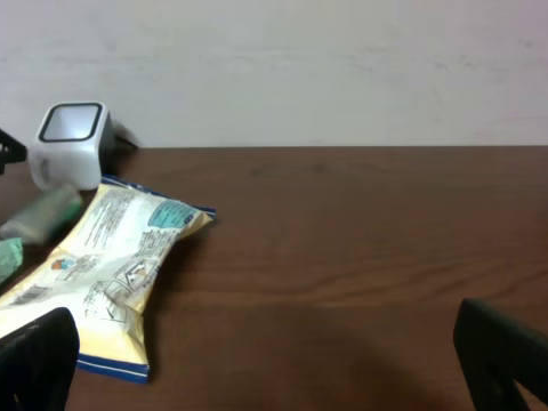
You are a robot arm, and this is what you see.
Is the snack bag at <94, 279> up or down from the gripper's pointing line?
down
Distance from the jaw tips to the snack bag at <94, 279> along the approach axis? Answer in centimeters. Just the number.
16.4
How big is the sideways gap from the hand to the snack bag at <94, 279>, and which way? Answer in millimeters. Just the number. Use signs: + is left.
+129
